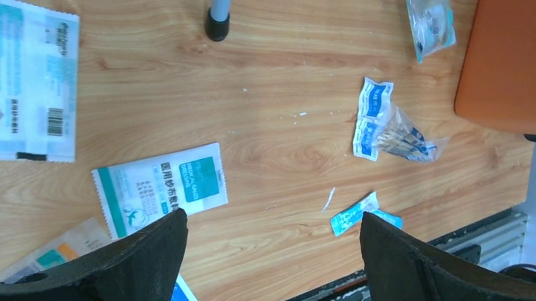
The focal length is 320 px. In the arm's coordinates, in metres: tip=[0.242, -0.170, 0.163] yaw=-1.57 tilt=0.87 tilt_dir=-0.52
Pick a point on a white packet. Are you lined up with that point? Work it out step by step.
White packet: pixel (156, 185)
Going straight down, the gripper lands at: (182, 174)
Gap right in the picture ≈ -0.022 m
Gap up in the picture ≈ -0.008 m
Picture right, in the arm's axes = (cos(yaw), sin(yaw)) = (cos(-1.57), sin(-1.57)) = (0.001, -1.000)
Picture up, in the arm's axes = (-sin(yaw), cos(yaw)) = (1.000, 0.001)
Move = gap right × picture right + gap up × picture up = -0.022 × (0.001, -1.000) + (-0.008) × (1.000, 0.001) = (-0.008, 0.022) m
Goal = tip + move = (0.242, -0.170) + (-0.008, 0.022) = (0.234, -0.148) m
Distance to move = √((-0.008)² + 0.022²) = 0.023 m
Lined up (within 0.02 m)? 0.023 ≥ 0.02, so no
